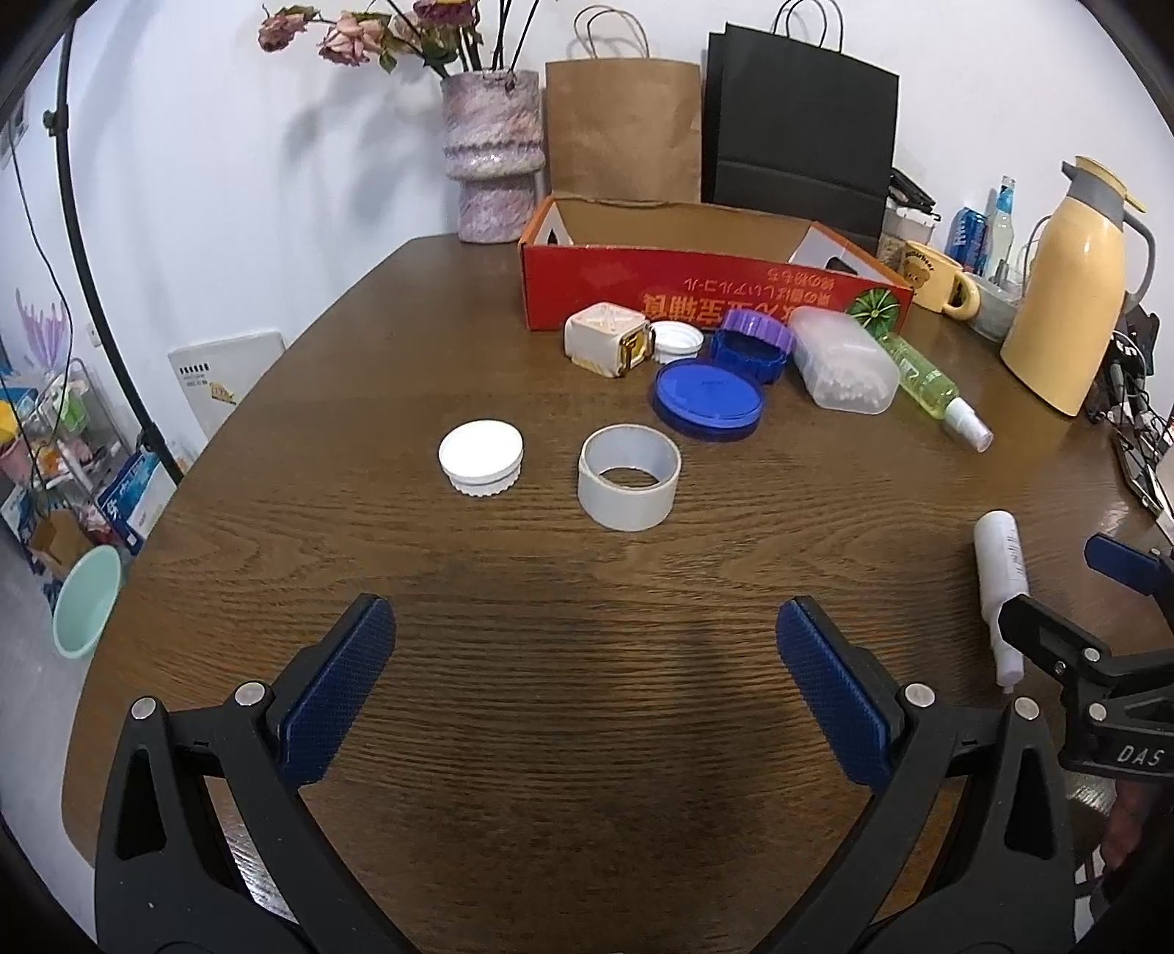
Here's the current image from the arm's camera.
Edge to edge, the small white cap at [478, 455] spans 0.040 m.
Looking at the small white cap at [478, 455] and the big blue lid at [706, 395], the camera sits closer to the small white cap.
